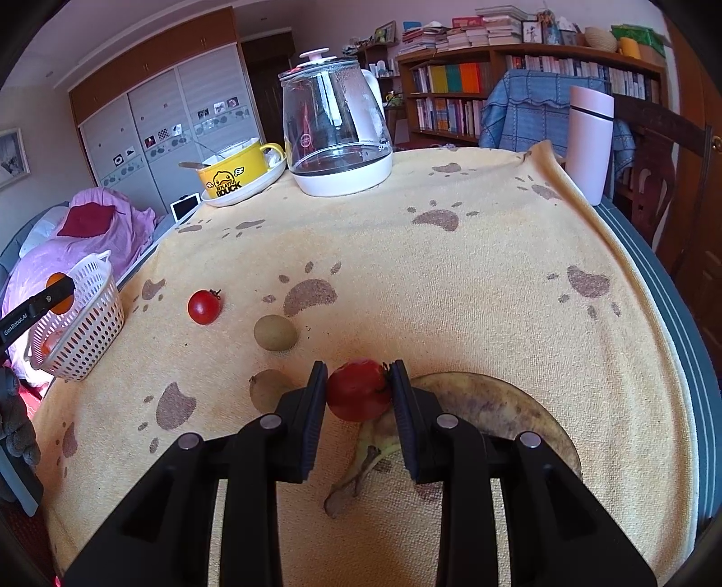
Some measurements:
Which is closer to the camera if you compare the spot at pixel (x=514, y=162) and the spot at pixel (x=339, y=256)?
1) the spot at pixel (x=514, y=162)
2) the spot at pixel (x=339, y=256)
2)

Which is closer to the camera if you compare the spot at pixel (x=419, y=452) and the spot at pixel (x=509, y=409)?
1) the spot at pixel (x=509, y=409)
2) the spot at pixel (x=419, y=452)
2)

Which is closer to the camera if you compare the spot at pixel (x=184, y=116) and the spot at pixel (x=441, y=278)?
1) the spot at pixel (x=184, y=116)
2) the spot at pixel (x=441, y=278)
2)

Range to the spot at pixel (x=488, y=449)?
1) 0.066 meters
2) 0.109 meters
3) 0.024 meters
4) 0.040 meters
1)

